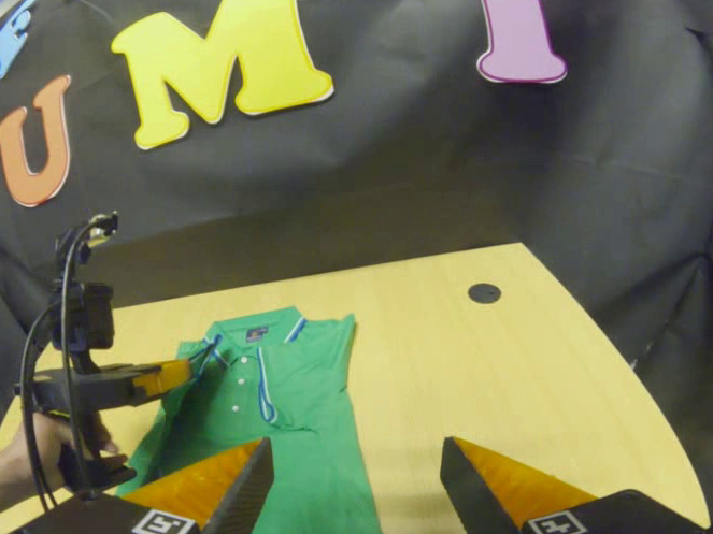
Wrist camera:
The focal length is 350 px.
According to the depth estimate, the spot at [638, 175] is 45.6 cm from the camera.
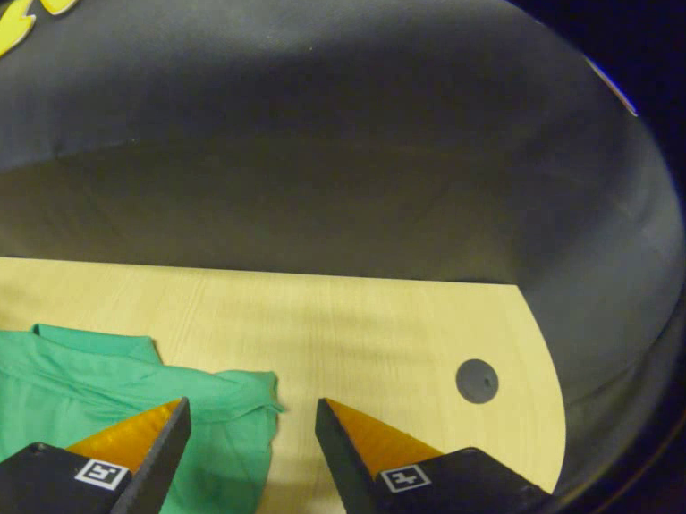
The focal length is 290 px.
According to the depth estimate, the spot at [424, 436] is 19.1 cm from the camera.
